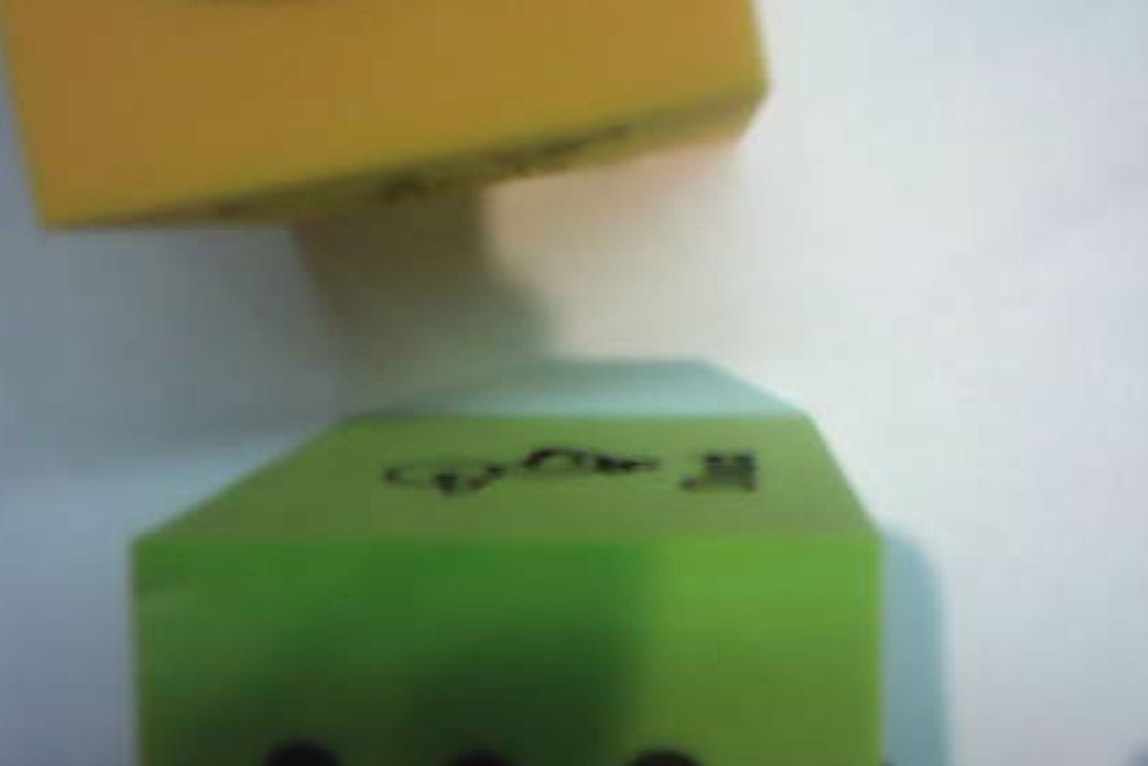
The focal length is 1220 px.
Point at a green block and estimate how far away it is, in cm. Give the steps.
Pixel: (567, 572)
Endpoints: (139, 655), (875, 655)
Apparent size = 875 - 139 = 736 px
True size ≈ 4.8 cm
Depth = focal length * true size / apparent size = 1220 * 4.8 / 736 = 8.0 cm
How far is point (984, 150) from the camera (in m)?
0.129
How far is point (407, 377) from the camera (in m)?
0.133
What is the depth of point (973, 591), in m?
0.132
